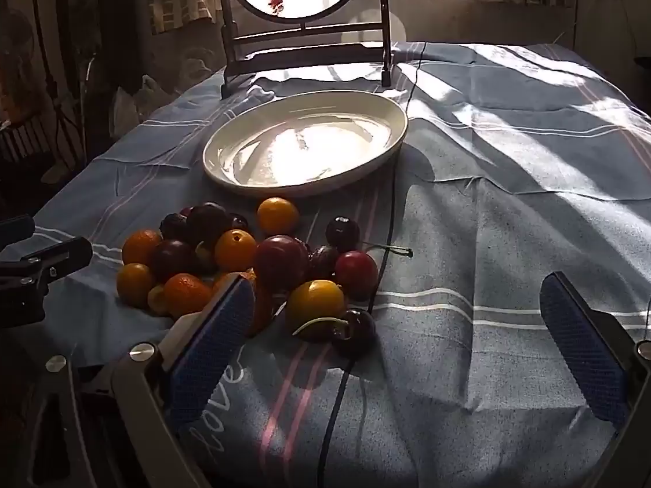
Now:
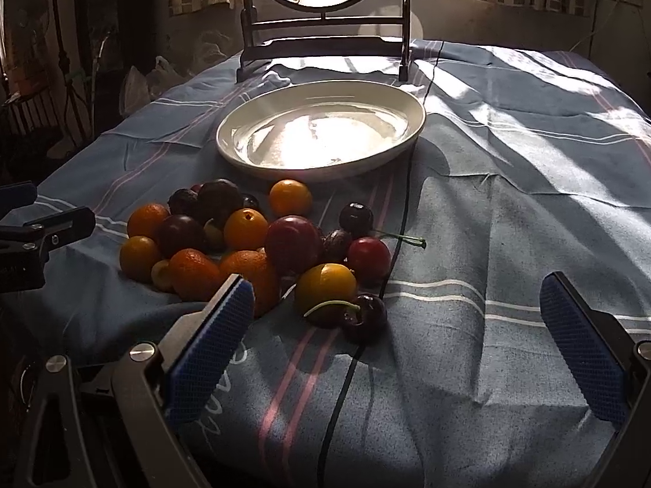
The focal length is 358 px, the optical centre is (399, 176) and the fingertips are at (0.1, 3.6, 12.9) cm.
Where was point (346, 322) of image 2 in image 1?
[335, 337]
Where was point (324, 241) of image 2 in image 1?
[311, 258]
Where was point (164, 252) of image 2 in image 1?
[158, 277]
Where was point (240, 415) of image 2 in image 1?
[240, 432]
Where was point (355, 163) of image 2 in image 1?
[340, 175]
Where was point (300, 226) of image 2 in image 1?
[286, 245]
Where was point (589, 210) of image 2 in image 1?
[576, 207]
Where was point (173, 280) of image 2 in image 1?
[169, 304]
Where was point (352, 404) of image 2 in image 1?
[345, 416]
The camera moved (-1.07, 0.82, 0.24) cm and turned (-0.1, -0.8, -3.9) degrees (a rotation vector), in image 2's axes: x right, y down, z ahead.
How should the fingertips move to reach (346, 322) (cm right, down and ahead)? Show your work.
Same point in image 1: (335, 337)
Lens distortion: too large to triangulate
Depth ≈ 19.3 cm
Right of the camera ≈ -3.1 cm
Down from the camera ≈ 8.5 cm
Offset = (right, down, depth) - fingertips = (-3.1, 8.5, 19.3) - (0.1, 3.6, 12.9) = (-3.2, 4.9, 6.4) cm
Between the fingers? no
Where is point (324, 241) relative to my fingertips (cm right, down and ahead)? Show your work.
Same point in image 1: (311, 258)
Lens distortion: too large to triangulate
Depth ≈ 24.5 cm
Right of the camera ≈ -5.2 cm
Down from the camera ≈ 4.6 cm
Offset = (right, down, depth) - fingertips = (-5.2, 4.6, 24.5) - (0.1, 3.6, 12.9) = (-5.3, 1.0, 11.6) cm
Between the fingers? no
